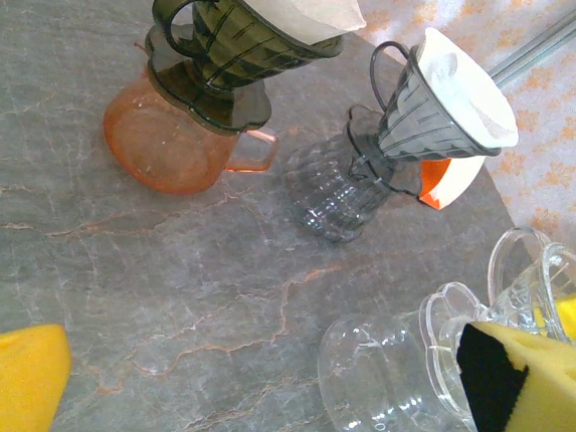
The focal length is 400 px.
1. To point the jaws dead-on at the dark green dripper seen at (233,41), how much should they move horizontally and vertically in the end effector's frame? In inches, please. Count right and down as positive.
[-0.6, -2.2]
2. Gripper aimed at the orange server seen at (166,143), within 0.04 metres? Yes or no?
No.
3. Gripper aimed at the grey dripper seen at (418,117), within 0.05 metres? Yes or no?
No.
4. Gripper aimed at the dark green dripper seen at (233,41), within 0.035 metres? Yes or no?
No.
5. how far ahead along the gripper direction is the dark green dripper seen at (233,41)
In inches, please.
6.2
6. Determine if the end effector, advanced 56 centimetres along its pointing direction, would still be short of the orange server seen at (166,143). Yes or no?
No.
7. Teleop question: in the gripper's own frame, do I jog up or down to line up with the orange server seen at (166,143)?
down
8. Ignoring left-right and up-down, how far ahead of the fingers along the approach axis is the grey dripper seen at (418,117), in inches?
8.6
